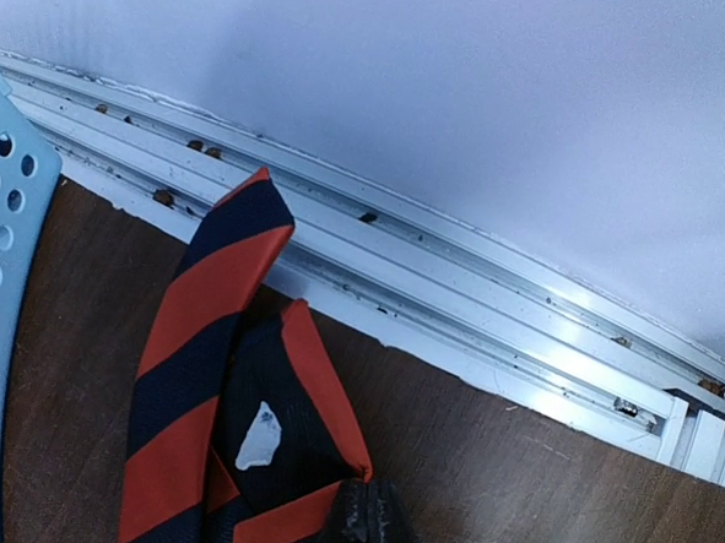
Depth to point [111, 340], please. Approx. 12.4 cm
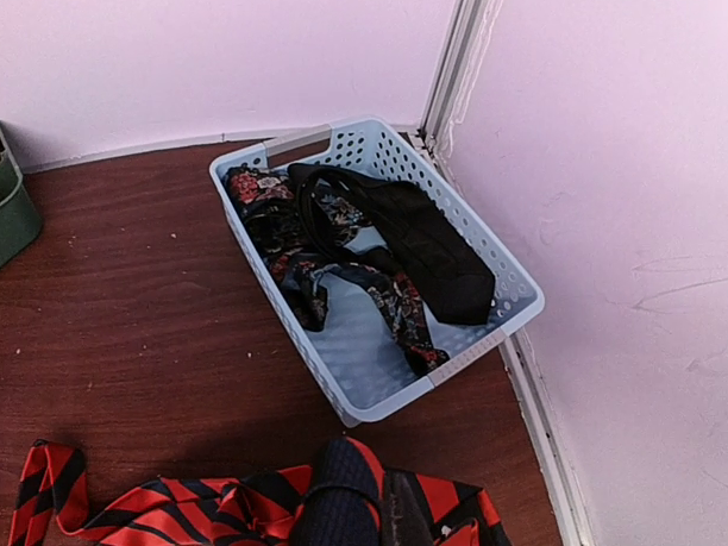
Depth to point [600, 80], please. Approx. 29.6 cm
